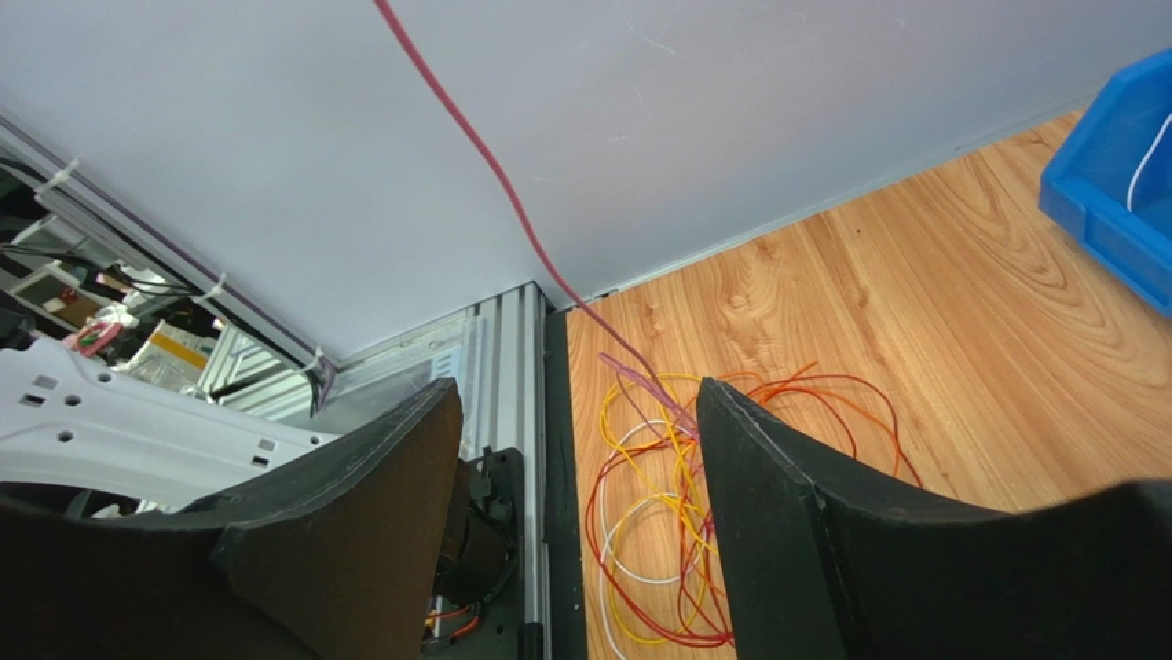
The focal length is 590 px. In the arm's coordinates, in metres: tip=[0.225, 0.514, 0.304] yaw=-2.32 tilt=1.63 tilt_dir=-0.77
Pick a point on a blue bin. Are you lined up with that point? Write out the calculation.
Blue bin: pixel (1121, 234)
Where the gripper would land, going straight down: below the image
Offset right in the image ≈ 0.250 m
Offset up in the image ≈ 0.190 m
Image right, in the arm's axes = (cos(yaw), sin(yaw)) = (cos(-2.32), sin(-2.32)) = (-0.681, -0.732)
Image up, in the arm's axes = (-sin(yaw), cos(yaw)) = (0.732, -0.681)
Move = offset right * image right + offset up * image up = 0.250 * (-0.681, -0.732) + 0.190 * (0.732, -0.681) = (-0.031, -0.312) m
New position = tip + move = (0.225, 0.514) + (-0.031, -0.312) = (0.194, 0.202) m
Distance to move = sqrt((-0.031)^2 + (-0.312)^2) = 0.314 m
Lined up (within 0.02 m)? 0.314 >= 0.02, so no
